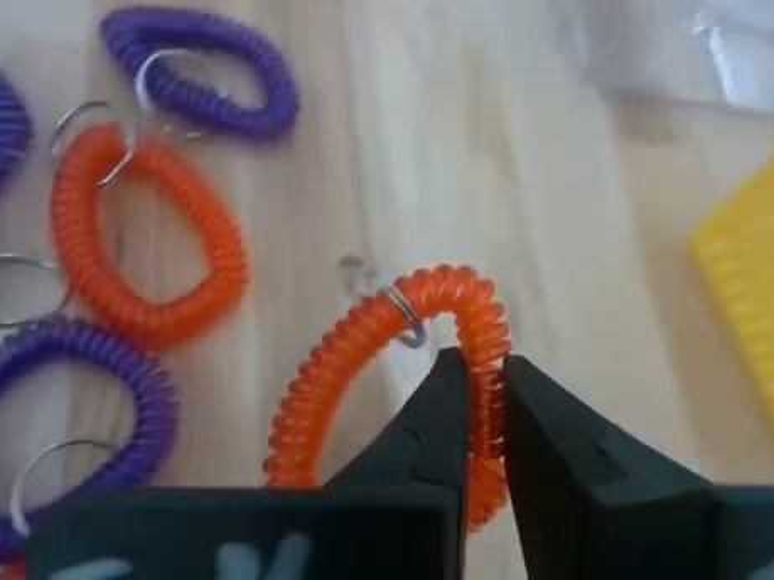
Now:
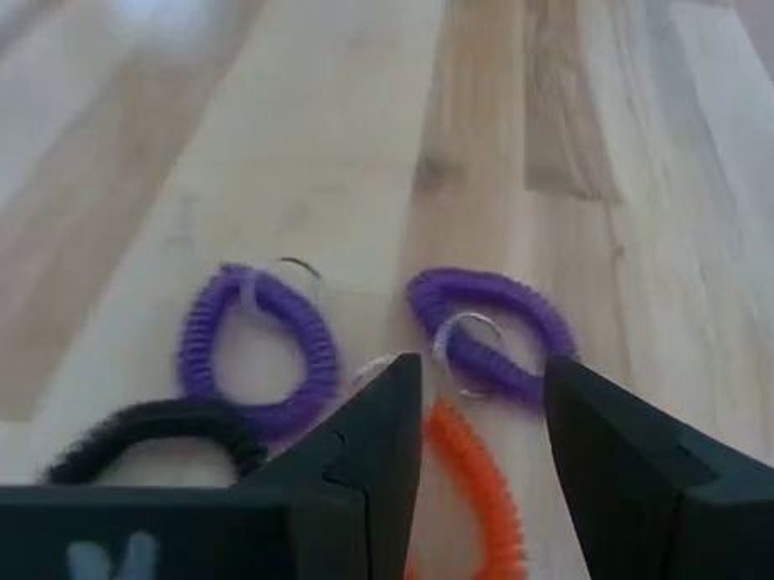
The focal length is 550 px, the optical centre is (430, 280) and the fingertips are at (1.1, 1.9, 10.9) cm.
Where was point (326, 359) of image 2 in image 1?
[7, 110]
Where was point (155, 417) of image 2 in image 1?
out of view
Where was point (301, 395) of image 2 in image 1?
out of view
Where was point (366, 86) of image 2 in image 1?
out of view
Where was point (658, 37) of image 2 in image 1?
out of view
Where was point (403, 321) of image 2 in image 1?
[103, 67]
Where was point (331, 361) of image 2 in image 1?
[14, 111]
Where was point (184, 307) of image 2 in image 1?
out of view
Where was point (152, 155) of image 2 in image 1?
out of view
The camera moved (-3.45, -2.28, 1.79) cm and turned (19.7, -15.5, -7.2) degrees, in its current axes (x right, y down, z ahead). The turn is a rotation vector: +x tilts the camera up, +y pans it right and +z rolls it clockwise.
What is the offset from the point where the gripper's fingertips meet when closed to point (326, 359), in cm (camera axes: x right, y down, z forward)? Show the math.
Match in image 1: (7, 110)
Lens distortion: small
Corrected for the turn = (7, 110) rotated by (-19.7, 15.5, 7.2) degrees = (230, 281)
Shift in x = 230 - 326 = -96 px
Pixels from centre = 230 - 430 = -200 px
Depth = (focal length * move right - pixels from centre * move ahead) / shift = (550 * (-3.45) - (-200) * 1.79) / (-96) = (-1897.5 - (-358)) / (-96) = -1539.5 / (-96) = 16.0 cm
Right of the camera = (x - centre x) * depth / focal length = (326 - 430) * 16.0 / 550 = -3.0 cm
Down from the camera = (y - centre y) * depth / focal length = (359 - 280) * 16.0 / 550 = 2.3 cm
From the fingertips = (right, down, depth) - fingertips = (-3.0, 2.3, 16.0) - (1.1, 1.9, 10.9) = (-4.1, 0.4, 5.1) cm
Between the fingers? no
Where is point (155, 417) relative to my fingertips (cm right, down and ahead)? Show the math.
Match in image 1: out of view, so can't triangulate
Estimated depth ≈ 13.6 cm
Right of the camera = (x - centre x) * depth / focal length = (155 - 430) * 13.6 / 550 = -6.8 cm
Down from the camera = (y - centre y) * depth / focal length = (417 - 280) * 13.6 / 550 = 3.4 cm
From the fingertips = (right, down, depth) - fingertips = (-6.8, 3.4, 13.6) - (1.1, 1.9, 10.9) = (-7.9, 1.5, 2.7) cm
Between the fingers? no
